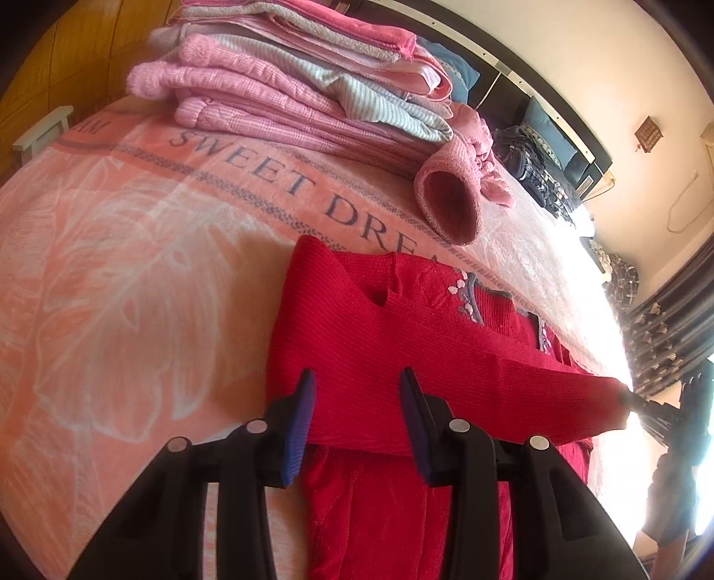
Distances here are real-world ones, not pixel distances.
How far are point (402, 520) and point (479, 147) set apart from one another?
0.74m

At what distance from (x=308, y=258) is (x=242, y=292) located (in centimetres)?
5.2

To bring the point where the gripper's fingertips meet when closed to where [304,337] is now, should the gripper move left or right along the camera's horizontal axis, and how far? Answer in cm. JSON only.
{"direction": "left", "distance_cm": 3.1}

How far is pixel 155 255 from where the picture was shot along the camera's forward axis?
0.516 ft

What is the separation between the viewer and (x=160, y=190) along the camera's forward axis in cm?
18.3

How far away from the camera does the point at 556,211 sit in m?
0.99

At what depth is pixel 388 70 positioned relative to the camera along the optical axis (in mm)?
237

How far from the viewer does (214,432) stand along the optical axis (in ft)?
0.41

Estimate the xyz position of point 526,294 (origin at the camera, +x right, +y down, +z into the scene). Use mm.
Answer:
(273, -15, 380)

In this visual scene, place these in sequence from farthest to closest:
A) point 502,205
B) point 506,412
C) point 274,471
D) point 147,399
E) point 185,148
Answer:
point 502,205 > point 185,148 > point 506,412 > point 147,399 > point 274,471

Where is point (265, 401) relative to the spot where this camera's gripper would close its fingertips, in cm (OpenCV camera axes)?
(-5.2, 2.2, 1.5)

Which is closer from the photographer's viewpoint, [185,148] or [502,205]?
[185,148]

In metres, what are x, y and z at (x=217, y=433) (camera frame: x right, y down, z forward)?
(-0.078, 0.073, 0.127)

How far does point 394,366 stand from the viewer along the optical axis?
18.3cm

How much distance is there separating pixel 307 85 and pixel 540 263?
1.853 feet

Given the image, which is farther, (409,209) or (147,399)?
(409,209)

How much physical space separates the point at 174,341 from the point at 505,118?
5.432 feet

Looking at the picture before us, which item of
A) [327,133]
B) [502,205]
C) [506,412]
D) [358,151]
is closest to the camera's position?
[506,412]

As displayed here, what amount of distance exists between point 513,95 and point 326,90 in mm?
1433

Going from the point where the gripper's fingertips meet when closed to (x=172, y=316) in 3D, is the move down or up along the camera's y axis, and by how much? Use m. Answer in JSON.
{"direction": "up", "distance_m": 0.026}

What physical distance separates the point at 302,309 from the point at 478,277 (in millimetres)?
252

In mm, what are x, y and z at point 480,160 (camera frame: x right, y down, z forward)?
(327, -375, 597)

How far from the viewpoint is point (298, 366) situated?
0.489ft

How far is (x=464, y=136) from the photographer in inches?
20.84

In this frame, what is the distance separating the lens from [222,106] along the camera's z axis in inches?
8.97

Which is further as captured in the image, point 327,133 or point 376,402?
point 327,133

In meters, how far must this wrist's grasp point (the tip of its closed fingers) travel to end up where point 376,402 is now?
0.04
